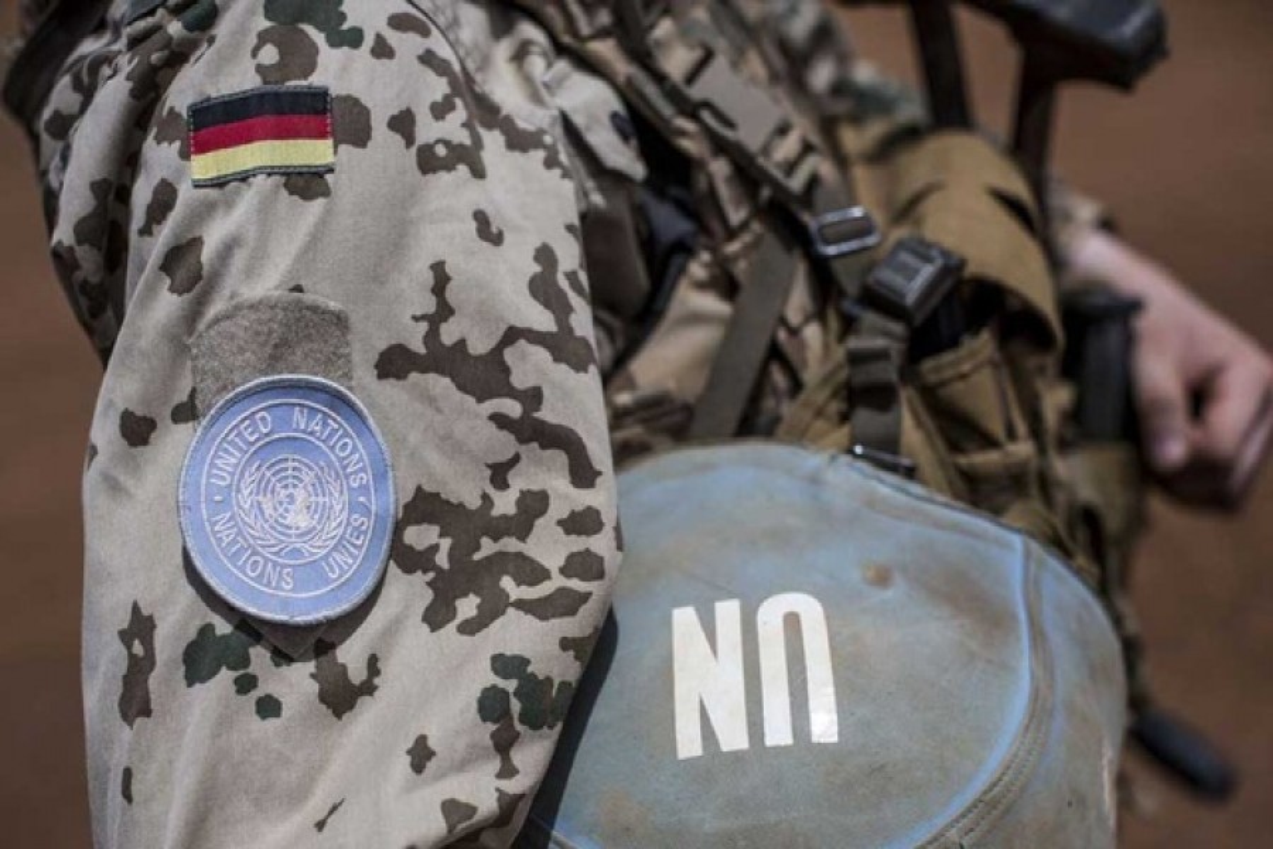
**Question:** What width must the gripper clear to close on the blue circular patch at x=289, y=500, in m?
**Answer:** approximately 0.084 m

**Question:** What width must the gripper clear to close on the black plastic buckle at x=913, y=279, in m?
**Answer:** approximately 0.042 m

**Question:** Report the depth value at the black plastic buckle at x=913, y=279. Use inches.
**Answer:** approximately 37.1 in

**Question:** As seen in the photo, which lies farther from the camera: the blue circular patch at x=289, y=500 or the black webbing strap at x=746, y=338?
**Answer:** the black webbing strap

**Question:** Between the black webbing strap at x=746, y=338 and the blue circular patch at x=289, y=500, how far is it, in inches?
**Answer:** approximately 9.9 in

